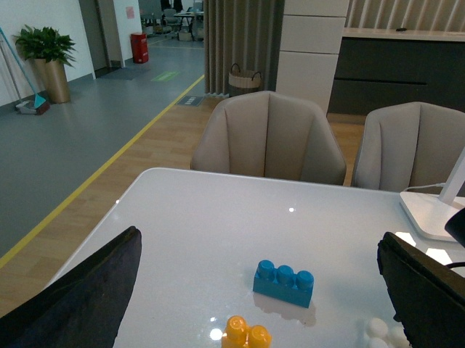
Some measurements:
### how far is the yellow block @ (245, 335) away from the gripper tips
In cm, please.
approx. 33.1 cm

